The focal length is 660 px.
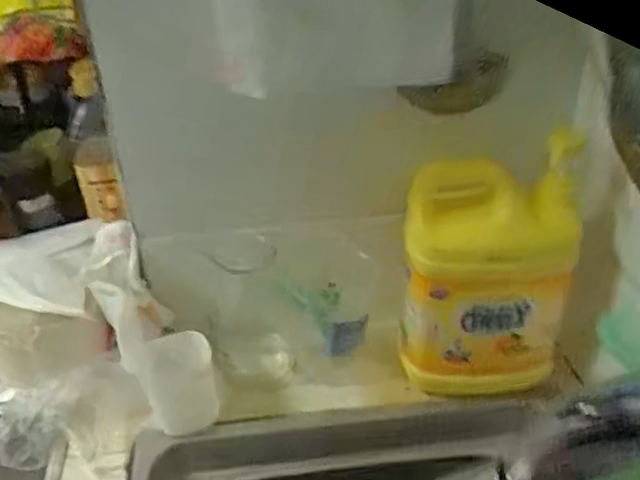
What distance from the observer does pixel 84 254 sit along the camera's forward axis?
0.66 metres

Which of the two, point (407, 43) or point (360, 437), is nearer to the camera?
point (407, 43)

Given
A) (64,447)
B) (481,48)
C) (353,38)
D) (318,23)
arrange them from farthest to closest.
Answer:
(64,447) → (481,48) → (353,38) → (318,23)

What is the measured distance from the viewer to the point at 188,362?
620 mm

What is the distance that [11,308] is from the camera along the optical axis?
0.63 m

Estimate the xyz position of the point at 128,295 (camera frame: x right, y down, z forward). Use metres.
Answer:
(-0.190, 0.056, 0.643)

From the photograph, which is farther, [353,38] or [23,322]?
[23,322]

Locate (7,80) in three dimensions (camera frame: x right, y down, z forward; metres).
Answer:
(-0.381, -0.195, 0.779)

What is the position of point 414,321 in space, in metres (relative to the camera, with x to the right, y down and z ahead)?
(0.088, 0.076, 0.616)

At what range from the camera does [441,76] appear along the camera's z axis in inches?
21.80

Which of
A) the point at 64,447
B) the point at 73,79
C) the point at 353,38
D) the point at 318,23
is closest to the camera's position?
the point at 318,23

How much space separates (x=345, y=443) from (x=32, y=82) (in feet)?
1.78

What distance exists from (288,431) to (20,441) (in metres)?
0.26

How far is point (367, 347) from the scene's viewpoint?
68.5cm

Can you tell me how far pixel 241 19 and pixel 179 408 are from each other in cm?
39.1

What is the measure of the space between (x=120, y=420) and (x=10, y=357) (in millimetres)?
127

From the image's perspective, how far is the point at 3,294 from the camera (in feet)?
2.12

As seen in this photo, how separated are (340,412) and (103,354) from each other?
24.5cm

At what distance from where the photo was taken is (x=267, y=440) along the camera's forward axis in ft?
2.03

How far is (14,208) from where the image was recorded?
0.74 m

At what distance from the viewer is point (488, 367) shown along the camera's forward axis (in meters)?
0.62

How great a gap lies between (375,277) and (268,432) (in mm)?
185

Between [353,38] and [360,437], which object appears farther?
[360,437]
